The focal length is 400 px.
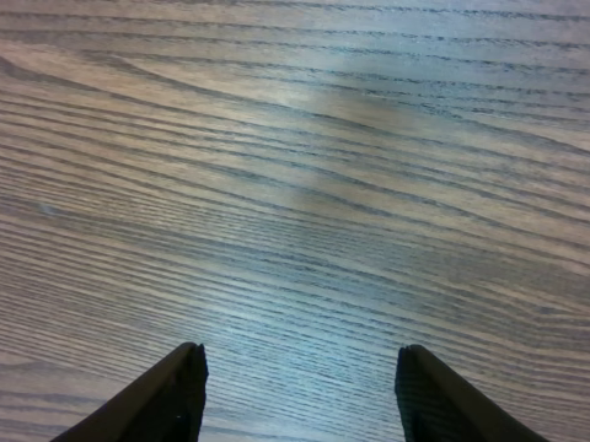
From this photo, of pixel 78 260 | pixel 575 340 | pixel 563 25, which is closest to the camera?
pixel 563 25

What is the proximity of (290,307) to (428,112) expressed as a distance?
104 millimetres

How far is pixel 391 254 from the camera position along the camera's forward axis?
17.2 centimetres

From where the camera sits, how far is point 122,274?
0.642 feet

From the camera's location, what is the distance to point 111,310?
7.96 inches

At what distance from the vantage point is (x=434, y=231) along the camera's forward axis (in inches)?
6.56

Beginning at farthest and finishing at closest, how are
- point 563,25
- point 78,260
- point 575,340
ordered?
point 78,260 → point 575,340 → point 563,25

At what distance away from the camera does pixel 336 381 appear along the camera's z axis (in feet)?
0.63

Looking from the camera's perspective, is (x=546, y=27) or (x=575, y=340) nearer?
(x=546, y=27)

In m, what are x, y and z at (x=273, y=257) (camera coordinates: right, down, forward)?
(-0.010, 0.016, 0.181)

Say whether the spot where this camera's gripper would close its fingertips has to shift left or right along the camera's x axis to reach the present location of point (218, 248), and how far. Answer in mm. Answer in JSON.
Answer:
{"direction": "left", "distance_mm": 36}

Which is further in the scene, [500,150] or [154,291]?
[154,291]

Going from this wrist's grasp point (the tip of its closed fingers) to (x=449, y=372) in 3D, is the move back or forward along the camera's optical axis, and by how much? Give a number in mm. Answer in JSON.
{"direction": "back", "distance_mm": 20}

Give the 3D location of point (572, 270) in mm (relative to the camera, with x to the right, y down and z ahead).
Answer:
(114, 20, 162)

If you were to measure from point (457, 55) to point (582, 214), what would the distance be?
8.0 cm

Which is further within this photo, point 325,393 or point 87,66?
point 325,393

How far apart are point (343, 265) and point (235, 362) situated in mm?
75

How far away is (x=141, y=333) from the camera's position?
0.20 meters

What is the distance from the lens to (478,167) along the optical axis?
0.517ft

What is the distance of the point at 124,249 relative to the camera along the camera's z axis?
19.2 centimetres

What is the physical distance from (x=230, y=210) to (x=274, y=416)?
10.9cm

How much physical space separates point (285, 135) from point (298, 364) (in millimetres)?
108

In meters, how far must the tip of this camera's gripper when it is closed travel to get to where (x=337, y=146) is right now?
0.10

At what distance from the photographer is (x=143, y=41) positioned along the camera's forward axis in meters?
0.17

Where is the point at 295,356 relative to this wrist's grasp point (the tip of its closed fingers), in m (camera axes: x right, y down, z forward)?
(-0.001, 0.031, 0.097)

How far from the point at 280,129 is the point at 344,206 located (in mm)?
42

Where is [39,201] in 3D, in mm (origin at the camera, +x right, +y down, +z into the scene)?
(-123, -9, 193)
